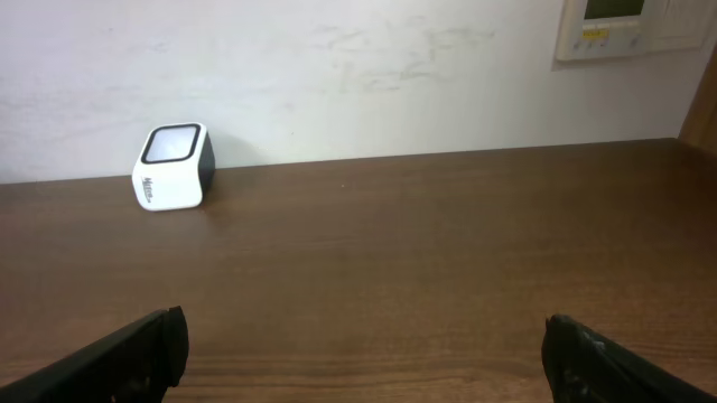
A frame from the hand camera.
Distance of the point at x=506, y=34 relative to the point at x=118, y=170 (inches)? Just about 26.7 inches.
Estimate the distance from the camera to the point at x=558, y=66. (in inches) 21.9 inches from the camera.
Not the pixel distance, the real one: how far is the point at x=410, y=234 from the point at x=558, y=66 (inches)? Roughly 14.7 inches in a straight line.
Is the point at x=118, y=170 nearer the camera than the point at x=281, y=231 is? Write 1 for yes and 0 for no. 0
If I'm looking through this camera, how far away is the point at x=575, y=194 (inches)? Close to 19.0 inches.
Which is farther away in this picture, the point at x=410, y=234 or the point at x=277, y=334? The point at x=410, y=234, by depth.
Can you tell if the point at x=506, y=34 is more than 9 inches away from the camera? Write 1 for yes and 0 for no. 1
